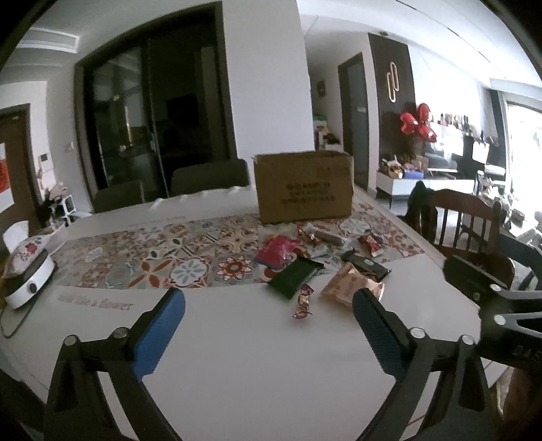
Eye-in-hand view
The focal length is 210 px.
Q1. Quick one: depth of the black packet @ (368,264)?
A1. 32.2 cm

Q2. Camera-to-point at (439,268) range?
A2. 28.9 cm

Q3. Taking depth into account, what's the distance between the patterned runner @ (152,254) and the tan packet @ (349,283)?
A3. 42.1 cm

